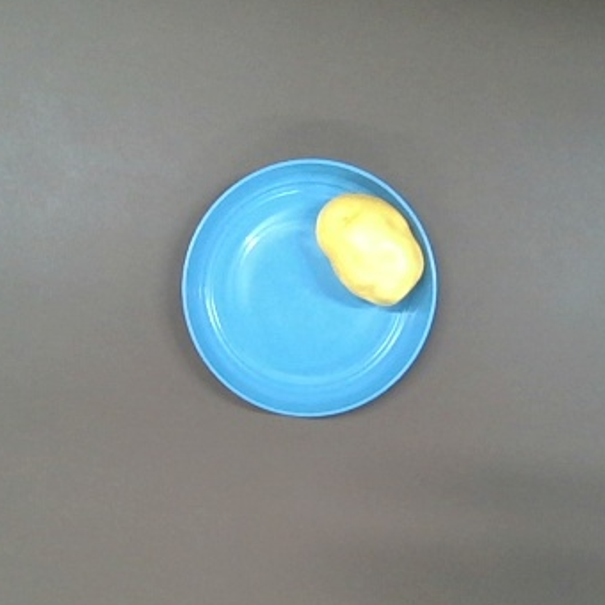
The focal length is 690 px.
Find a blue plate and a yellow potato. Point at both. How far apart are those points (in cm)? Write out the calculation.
Blue plate: at (278, 328), depth ≈ 55.9 cm
Yellow potato: at (369, 244), depth ≈ 50.7 cm
Offset in the image plane ≈ 8.6 cm
Depth offset = 55.9 − 50.7 = 5.2 cm
Straight-line distance = √(offset in the image plane² + depth offset²) = √(8.6² + 5.2²) = 10.0 cm
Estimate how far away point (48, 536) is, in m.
0.594
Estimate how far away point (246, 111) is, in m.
0.543
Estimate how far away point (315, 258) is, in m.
0.552
